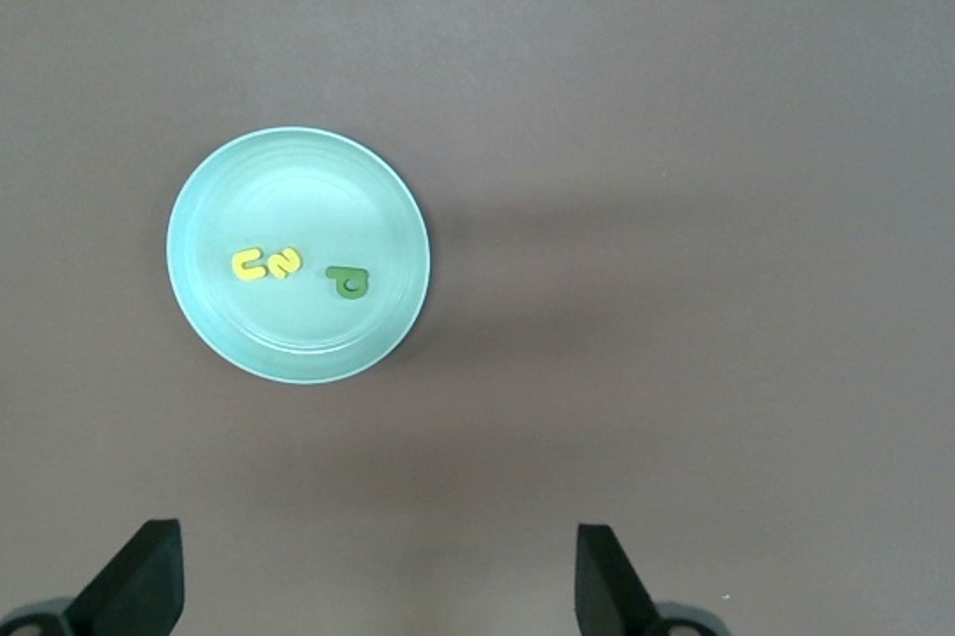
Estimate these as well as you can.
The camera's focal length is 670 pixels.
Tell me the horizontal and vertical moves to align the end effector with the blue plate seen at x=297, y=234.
Shift it 9 centimeters to the left and 7 centimeters up.
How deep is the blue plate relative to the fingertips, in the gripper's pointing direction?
Roughly 37 centimeters ahead of the tips.
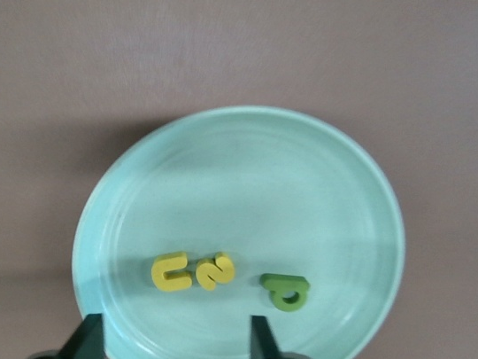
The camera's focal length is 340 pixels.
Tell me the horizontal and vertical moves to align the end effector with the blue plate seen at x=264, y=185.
Shift it 5 centimeters to the right and 7 centimeters up.
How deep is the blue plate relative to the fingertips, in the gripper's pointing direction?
Roughly 6 centimeters ahead of the tips.
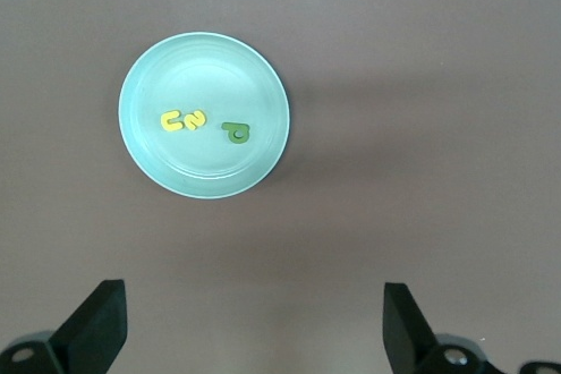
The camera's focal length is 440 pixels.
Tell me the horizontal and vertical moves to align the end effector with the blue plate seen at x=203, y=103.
Shift it 9 centimeters to the left and 5 centimeters up.
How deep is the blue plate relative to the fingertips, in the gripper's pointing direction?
Roughly 37 centimeters ahead of the tips.
